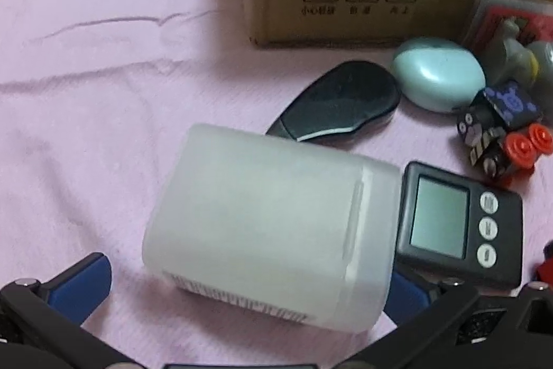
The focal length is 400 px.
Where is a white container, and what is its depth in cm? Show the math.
Location: (287, 229)
Opposite edges: (161, 196), (393, 254)
Span in pixels = sqrt((393 - 161)^2 + (254 - 196)^2) = 239 px
Real span: about 8.0 cm
Distance = focal length * real span / span in pixels = 400 * 8.0 / 239 = 13.4 cm
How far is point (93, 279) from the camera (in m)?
0.124
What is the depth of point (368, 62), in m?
0.203
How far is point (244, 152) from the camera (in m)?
0.138
